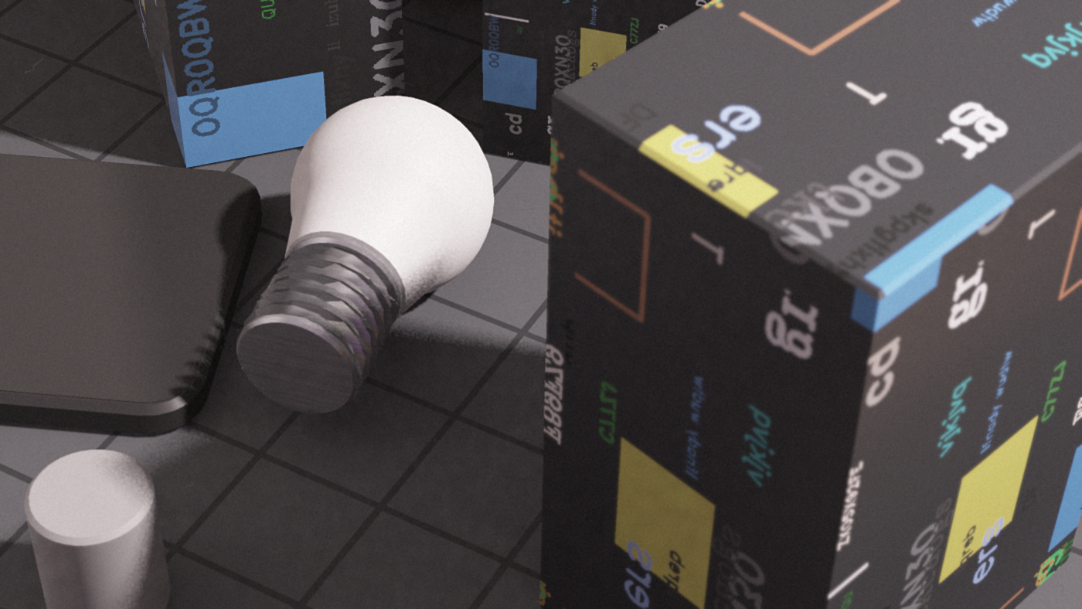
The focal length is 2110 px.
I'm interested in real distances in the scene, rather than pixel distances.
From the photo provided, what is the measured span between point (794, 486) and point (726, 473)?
0.015m

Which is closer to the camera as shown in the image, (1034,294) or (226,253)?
(1034,294)

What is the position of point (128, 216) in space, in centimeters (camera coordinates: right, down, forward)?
(-8.9, -1.9, 45.5)

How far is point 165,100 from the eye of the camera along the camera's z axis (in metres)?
0.497

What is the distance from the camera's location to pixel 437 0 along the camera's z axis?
0.531m

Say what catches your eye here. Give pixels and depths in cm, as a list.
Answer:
- cylinder (97, 533): 36.2 cm

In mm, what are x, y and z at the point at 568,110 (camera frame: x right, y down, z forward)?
(4, -28, 307)

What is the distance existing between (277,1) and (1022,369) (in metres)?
0.200

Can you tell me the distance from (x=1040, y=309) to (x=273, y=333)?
149 millimetres

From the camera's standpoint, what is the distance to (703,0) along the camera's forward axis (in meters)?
0.441

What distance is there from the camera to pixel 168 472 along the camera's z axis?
1.352ft

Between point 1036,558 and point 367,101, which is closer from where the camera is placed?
point 1036,558

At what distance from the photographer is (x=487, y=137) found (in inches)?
19.00

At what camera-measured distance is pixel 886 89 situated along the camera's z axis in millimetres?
309

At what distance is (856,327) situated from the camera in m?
0.282

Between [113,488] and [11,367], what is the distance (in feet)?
0.206

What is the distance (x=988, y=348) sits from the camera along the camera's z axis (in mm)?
313

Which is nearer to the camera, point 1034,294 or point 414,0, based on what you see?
point 1034,294
